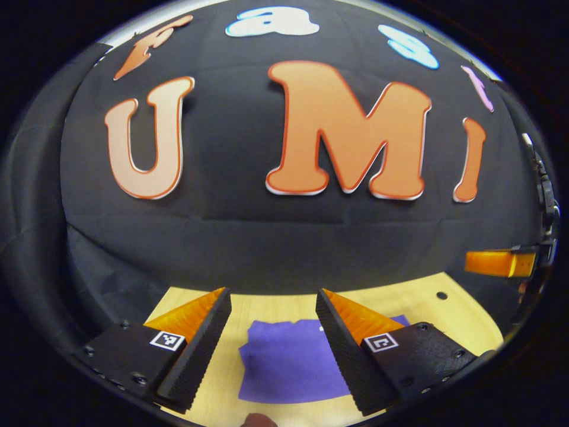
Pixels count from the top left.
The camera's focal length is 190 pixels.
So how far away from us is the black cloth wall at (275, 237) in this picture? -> Estimated at 41.0 centimetres.
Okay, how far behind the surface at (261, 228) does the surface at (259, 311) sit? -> By about 7.8 centimetres.
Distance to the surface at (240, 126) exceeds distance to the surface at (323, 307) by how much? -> The surface at (240, 126) is farther by 17.4 centimetres.
